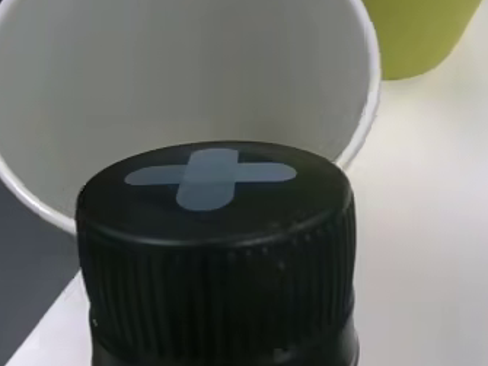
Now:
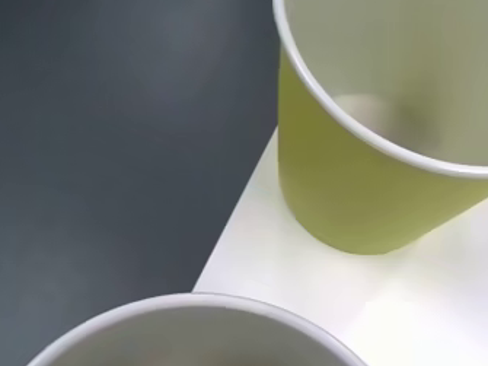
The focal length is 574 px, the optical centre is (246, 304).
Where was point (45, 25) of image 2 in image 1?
hidden
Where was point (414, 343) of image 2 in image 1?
[418, 154]
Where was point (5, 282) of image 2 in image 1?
hidden
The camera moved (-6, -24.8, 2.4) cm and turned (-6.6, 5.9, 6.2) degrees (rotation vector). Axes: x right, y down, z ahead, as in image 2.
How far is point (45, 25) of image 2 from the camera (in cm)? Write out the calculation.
Same point in image 1: hidden, so can't triangulate
Estimated depth ~ 142.7 cm
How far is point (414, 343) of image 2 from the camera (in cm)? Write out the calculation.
Same point in image 1: (418, 154)
Lens distortion: small
With the camera's turn undone = (418, 154) rotated by (6.6, -5.9, -6.2) degrees = (340, 70)
Parallax in y = 70 - 343 = -273 px
Pixels from centre = 70 - 304 = -234 px
Depth = (focal length * move down - pixels from centre * move ahead) / parallax = (574 * (-24.8) - (-234) * 2.4) / (-273) = (-14235.2 - (-561.6)) / (-273) = -13673.6 / (-273) = 50.1 cm
